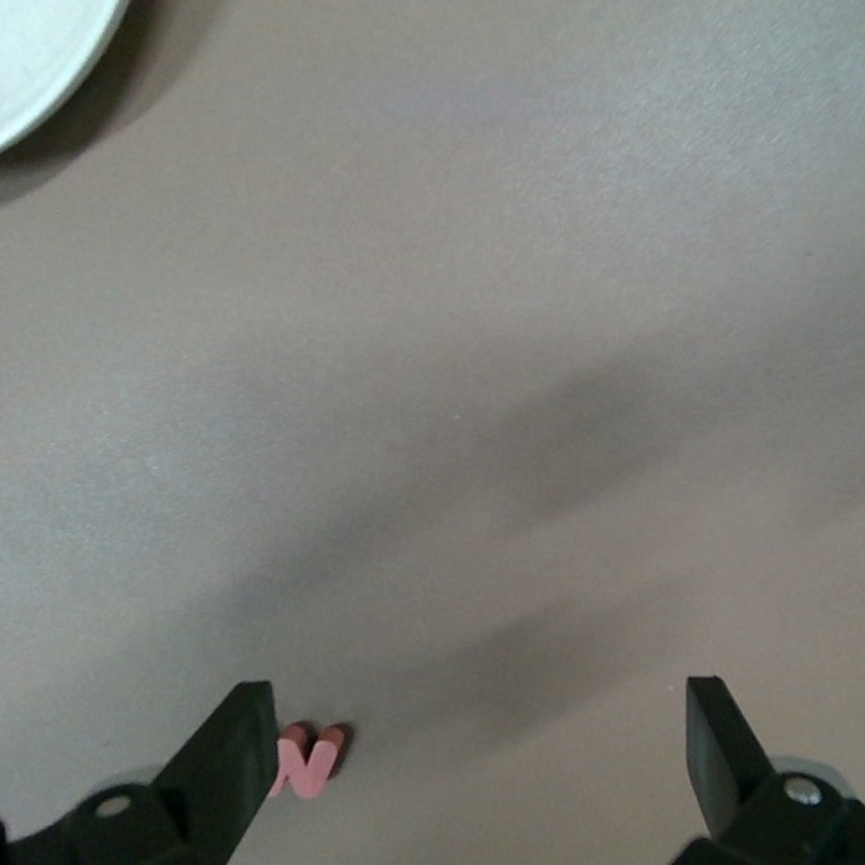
Q1. Using the camera on my hand, how far up or down is the red w-shaped letter at (x=310, y=773) from where I point? Answer in a sentence.
A1. Shift 6.8 cm down to line up.

Q2. Which way must you shift to be aligned with the red w-shaped letter at (x=310, y=773): left or right? Tell me briefly.
A2. Left, that's it.

Q3. How far is it, along the gripper's heading, from the fingertips to the red w-shaped letter at (x=310, y=773)? Tell me briefly.
A3. The red w-shaped letter at (x=310, y=773): 7.2 cm.

